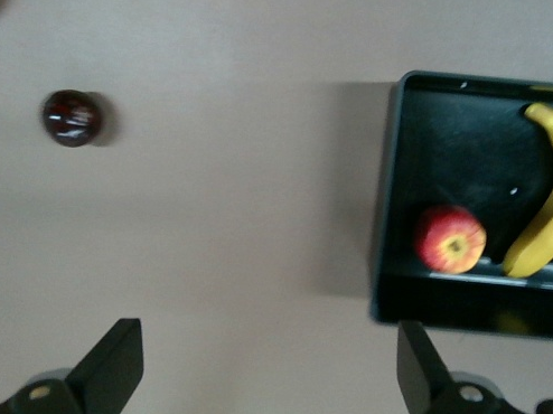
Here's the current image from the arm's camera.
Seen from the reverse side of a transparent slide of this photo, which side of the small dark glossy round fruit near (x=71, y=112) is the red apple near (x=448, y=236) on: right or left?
left

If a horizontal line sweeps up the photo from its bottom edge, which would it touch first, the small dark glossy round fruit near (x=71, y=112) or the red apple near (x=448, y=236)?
the red apple

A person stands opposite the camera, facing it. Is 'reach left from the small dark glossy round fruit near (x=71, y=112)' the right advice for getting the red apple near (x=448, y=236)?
yes

